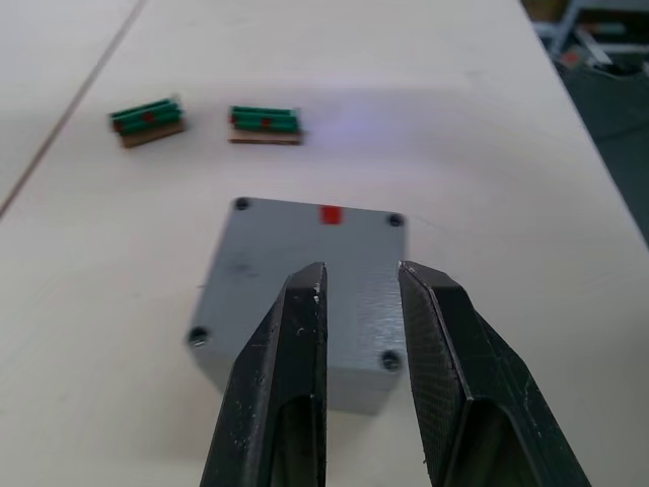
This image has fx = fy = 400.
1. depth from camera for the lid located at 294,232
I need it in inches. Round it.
6
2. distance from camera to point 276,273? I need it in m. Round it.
0.15
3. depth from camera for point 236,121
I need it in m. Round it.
0.27
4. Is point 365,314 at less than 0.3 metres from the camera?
Yes
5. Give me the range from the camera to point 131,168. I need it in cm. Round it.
26
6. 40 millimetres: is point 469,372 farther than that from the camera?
Yes
